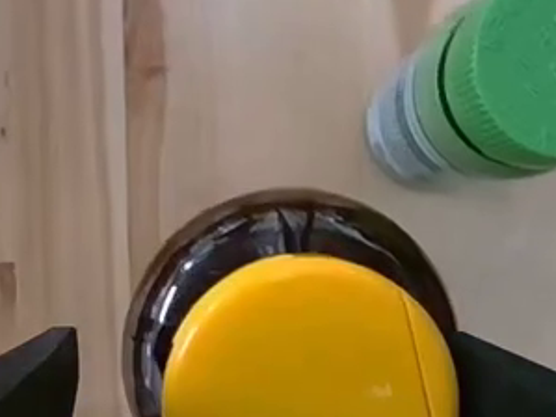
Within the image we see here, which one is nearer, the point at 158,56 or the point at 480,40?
the point at 480,40

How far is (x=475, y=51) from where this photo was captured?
13.9cm

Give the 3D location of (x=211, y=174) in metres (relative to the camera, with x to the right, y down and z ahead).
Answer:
(-0.028, -0.014, 0.243)

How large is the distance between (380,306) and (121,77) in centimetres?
18.0

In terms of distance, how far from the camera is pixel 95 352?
0.783 ft

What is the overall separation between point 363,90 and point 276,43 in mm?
39

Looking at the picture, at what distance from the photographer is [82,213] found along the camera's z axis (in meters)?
0.239

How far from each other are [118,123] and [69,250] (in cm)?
5.5

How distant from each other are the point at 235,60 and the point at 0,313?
140 mm

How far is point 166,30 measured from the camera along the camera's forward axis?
9.47 inches

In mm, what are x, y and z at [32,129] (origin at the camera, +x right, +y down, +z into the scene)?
(-99, -32, 237)

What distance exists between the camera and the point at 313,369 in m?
0.090

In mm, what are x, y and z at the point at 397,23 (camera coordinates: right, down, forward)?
(46, -72, 248)

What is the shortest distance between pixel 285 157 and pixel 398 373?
0.528ft

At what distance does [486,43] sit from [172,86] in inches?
5.32

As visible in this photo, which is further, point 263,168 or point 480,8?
point 263,168

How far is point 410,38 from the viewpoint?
0.815ft

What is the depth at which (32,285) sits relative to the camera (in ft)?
0.778

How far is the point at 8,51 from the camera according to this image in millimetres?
235

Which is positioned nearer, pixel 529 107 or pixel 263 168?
pixel 529 107

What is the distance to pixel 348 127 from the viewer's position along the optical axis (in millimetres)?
247
